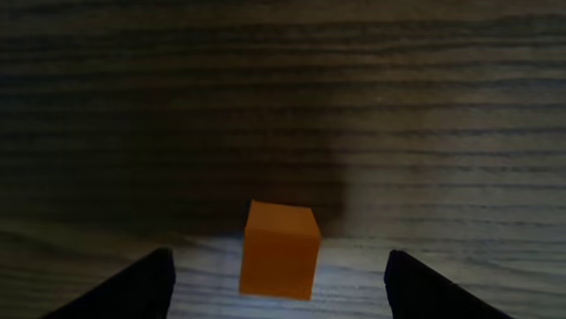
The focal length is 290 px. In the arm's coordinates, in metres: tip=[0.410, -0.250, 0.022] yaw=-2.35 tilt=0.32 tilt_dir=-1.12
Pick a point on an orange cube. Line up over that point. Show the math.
Orange cube: at (279, 251)
Where the gripper would land: (276, 260)
Offset right in the image ≈ 0.001 m
Offset up in the image ≈ 0.004 m
Image right, in the arm's axes = (cos(yaw), sin(yaw)) = (cos(-2.35), sin(-2.35)) = (-0.703, -0.711)
Image up, in the arm's axes = (-sin(yaw), cos(yaw)) = (0.711, -0.703)
Move = offset right × image right + offset up × image up = 0.001 × (-0.703, -0.711) + 0.004 × (0.711, -0.703) = (0.002, -0.004) m
Target = tip + move = (0.410, -0.250) + (0.002, -0.004) = (0.412, -0.254) m
Length of the move = √(0.002² + (-0.004)²) = 0.004 m
Lined up before moving (within 0.02 m)? 0.004 < 0.02, so yes
